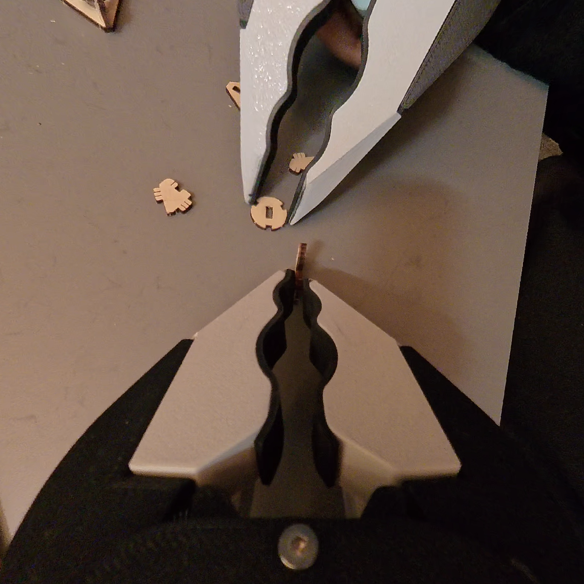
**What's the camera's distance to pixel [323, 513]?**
13.2 cm.

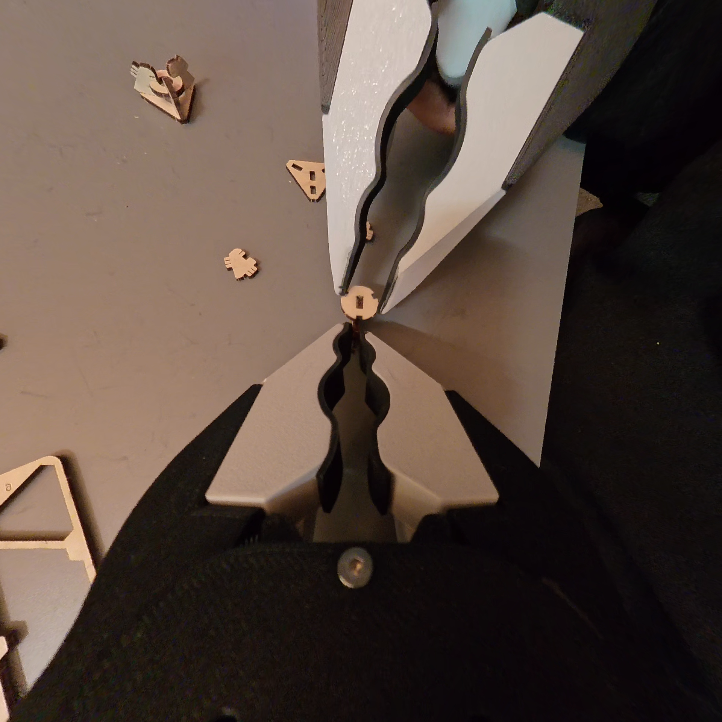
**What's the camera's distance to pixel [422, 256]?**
11.7 cm.

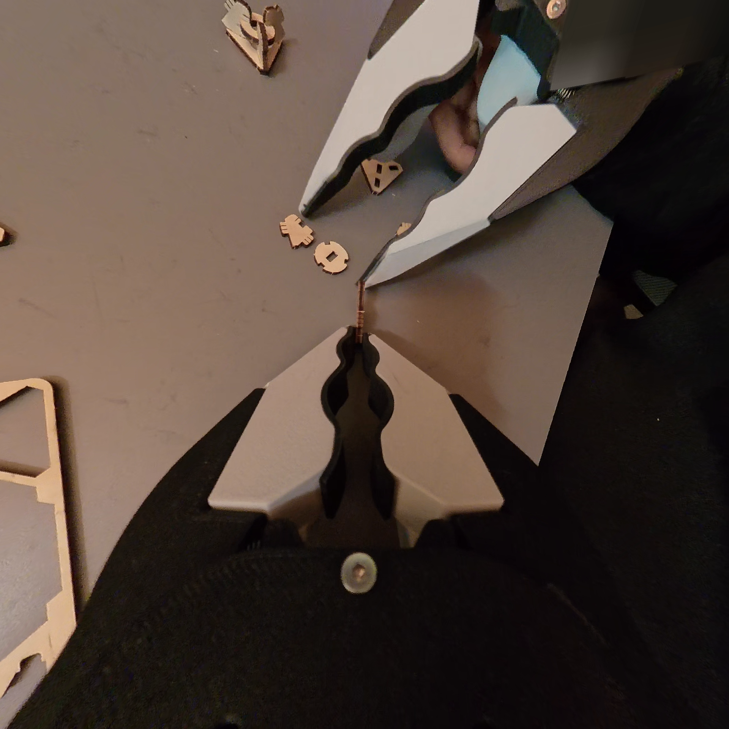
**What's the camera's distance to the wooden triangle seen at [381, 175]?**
17.8 cm.

